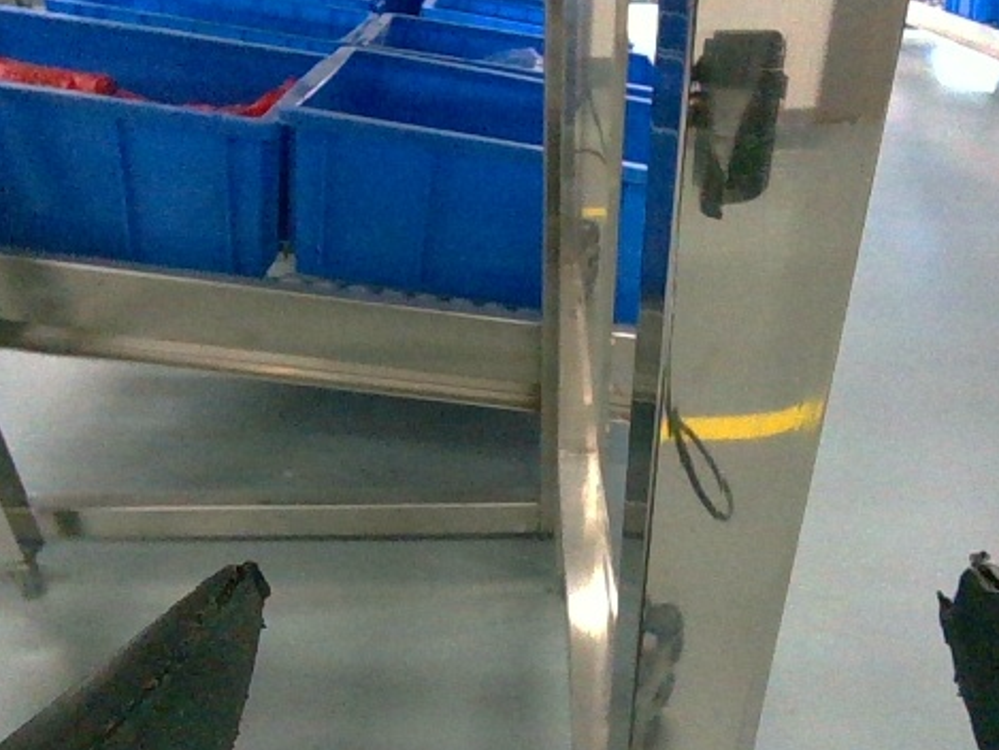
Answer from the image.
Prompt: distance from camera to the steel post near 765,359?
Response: About 0.184 meters.

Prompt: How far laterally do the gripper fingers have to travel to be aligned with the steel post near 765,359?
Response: Right: 0.043 meters.

